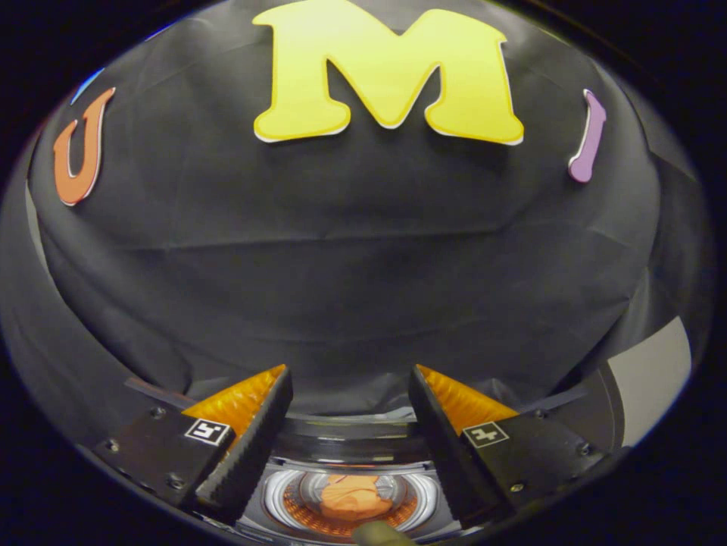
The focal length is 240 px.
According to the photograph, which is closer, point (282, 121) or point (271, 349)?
point (282, 121)

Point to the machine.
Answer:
(347, 432)

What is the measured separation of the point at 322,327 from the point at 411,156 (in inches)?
14.01

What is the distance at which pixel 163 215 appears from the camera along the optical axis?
28.8cm

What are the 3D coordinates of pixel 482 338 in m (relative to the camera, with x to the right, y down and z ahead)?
(0.259, 0.162, 0.468)

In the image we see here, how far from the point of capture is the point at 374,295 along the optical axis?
403mm

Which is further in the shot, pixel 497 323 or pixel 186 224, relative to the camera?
pixel 497 323

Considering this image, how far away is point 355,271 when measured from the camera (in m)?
0.375

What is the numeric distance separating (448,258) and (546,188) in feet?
0.760

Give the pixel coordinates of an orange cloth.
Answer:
(351, 497)

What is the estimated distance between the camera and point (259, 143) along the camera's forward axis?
0.794ft

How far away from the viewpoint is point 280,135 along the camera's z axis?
0.771 ft

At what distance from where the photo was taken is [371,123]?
0.237 m

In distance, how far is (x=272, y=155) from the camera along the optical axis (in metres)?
0.254

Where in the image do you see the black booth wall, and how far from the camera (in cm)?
[351, 288], 39.3 cm

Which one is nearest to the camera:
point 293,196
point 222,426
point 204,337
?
point 222,426

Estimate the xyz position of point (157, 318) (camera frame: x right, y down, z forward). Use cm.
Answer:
(-49.4, 12.2, 41.8)

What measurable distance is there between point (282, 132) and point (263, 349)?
44.1 cm

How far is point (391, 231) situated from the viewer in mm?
337

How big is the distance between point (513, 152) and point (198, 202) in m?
0.469

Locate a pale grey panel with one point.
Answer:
[653, 371]
